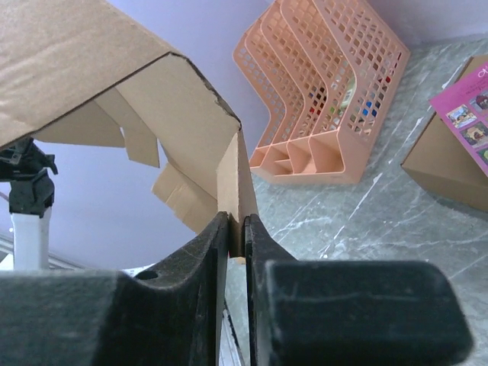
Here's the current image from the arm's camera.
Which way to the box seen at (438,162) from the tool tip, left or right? It's right for the box seen at (438,162).
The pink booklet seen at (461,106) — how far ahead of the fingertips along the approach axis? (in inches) 7.7 in ahead.
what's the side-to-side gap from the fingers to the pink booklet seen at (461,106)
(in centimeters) Roughly 24.1 cm right.
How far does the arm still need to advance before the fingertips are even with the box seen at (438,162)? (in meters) 0.172 m or so.
